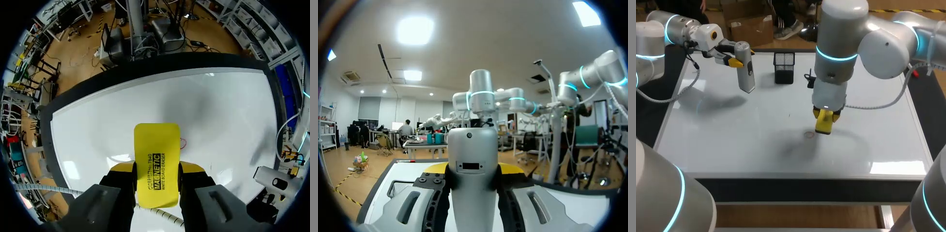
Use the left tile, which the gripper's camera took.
- Give me the range from the camera to the eraser near column 156, row 162.
- The depth is 93 mm.
- What's the range from the camera to the surface at column 213, row 100?
- Depth: 213 mm.
- Is it more than 100 mm from the camera to the surface at column 85, row 180?
- Yes
- distance the eraser near column 156, row 162 and the surface at column 193, row 85
- About 188 mm, straight-line.
- Is the surface at column 119, row 129 more distant from the camera than 120 mm?
- Yes
- How far does the surface at column 178, row 145 lie from the point of view of this shot?
- About 99 mm from the camera.
